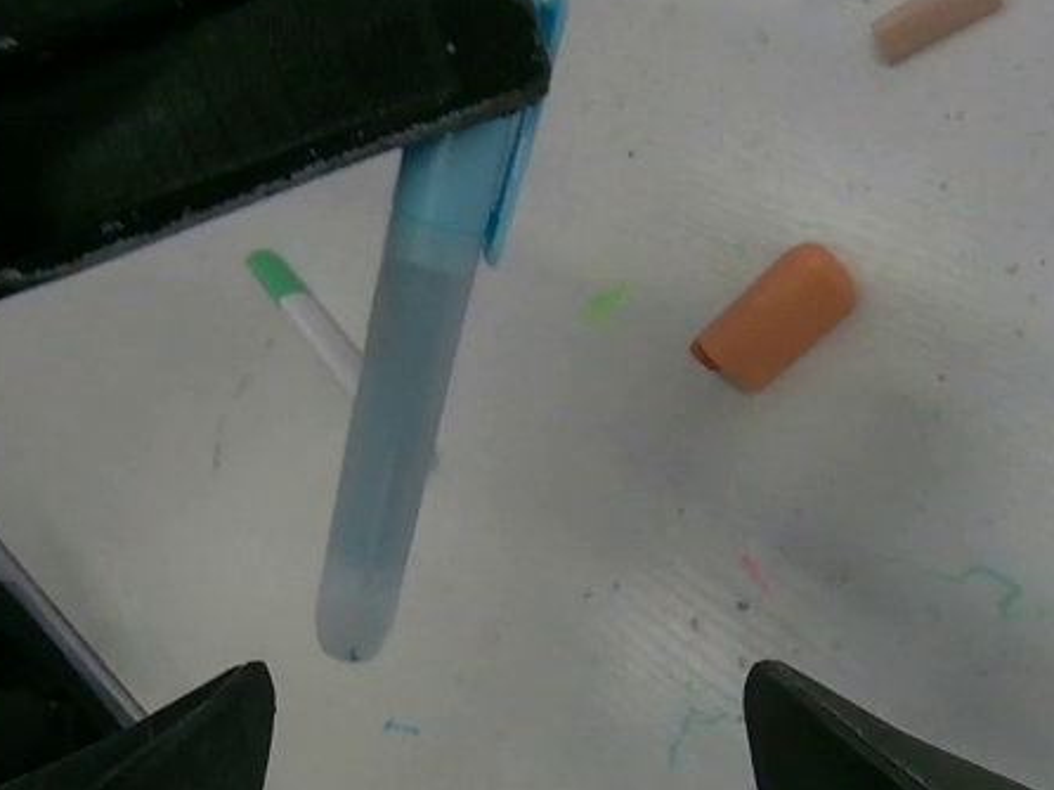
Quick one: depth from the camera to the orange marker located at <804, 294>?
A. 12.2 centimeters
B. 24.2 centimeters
B
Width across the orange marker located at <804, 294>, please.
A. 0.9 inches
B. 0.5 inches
A
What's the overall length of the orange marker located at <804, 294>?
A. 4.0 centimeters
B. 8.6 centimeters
A
